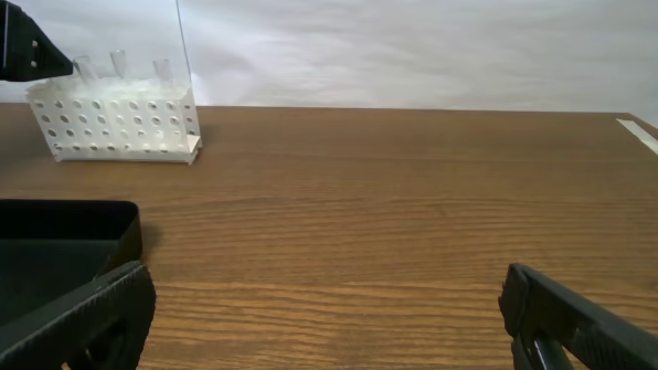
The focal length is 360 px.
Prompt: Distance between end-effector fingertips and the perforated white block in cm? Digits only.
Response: 43.5

